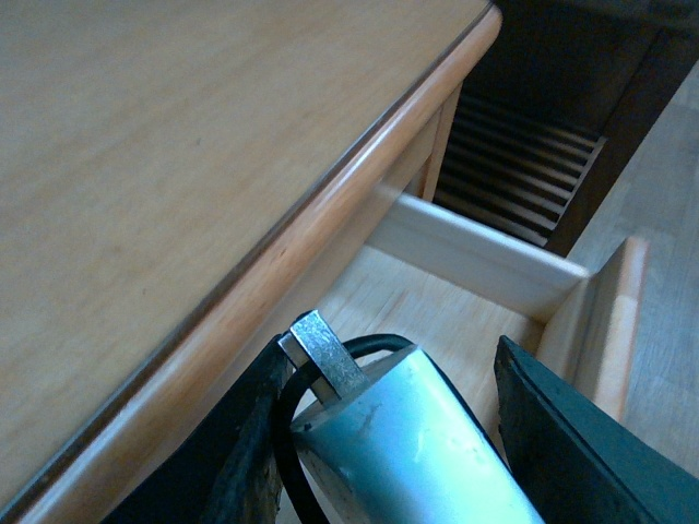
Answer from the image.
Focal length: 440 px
Report the depth value at the charger at [406, 459]. Use centimetres. No need to be exact. Digits only.
=> 7
Which one is less deep in the scene, point [389, 457] or point [110, 370]?
=> point [389, 457]
What distance separates the charger at [406, 459] from point [146, 317], in centimetres? No need to be exact. Digits only.
=> 10
how far away is point [61, 169] from the camera in this shot
Use centimetres. No need to be exact. Digits only.
=> 17
When you look at this photo, can you tell me which of the two, point [202, 383] or point [82, 483], is positioned farther away from the camera that took it?
=> point [202, 383]
What is the distance between the camera and point [146, 317], in centimetres? No need to be exact. Digits only.
=> 13
